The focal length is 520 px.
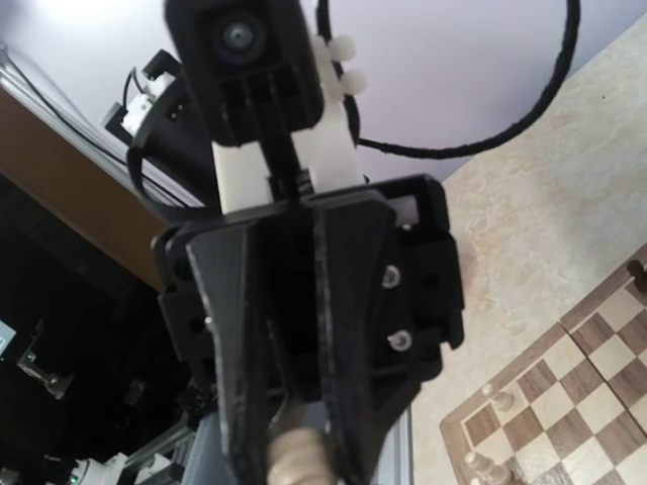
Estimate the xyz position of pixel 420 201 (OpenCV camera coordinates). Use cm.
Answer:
(3.4, -1.4, 17.0)

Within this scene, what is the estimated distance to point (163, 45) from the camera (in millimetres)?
766

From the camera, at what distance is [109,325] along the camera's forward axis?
3.503m

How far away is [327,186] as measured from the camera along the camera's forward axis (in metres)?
0.182

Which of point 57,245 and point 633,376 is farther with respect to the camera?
point 57,245

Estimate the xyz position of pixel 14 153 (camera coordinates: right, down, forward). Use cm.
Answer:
(-101.8, -30.0, 156.5)

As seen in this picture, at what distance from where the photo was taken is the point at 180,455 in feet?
3.007

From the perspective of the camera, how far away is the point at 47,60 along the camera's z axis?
0.796 m

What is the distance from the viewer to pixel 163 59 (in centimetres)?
43.2

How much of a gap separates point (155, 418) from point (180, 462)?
2643 millimetres

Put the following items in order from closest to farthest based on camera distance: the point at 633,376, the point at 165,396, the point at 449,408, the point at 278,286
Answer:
1. the point at 278,286
2. the point at 633,376
3. the point at 449,408
4. the point at 165,396

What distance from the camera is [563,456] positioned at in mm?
331

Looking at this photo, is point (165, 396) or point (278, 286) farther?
point (165, 396)

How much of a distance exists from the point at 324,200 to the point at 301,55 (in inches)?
1.93

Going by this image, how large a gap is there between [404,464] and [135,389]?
3230mm

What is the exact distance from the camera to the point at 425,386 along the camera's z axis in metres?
0.541

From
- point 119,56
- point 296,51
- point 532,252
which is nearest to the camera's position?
point 296,51

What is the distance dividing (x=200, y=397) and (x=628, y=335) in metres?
0.768

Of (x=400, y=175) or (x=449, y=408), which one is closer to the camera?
(x=449, y=408)

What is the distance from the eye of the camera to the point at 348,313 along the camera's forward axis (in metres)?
0.116

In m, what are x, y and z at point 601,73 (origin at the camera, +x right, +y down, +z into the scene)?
(0.394, -0.236, 0.646)

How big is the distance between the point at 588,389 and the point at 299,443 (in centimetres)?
33.1

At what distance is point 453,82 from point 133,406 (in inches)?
123.89
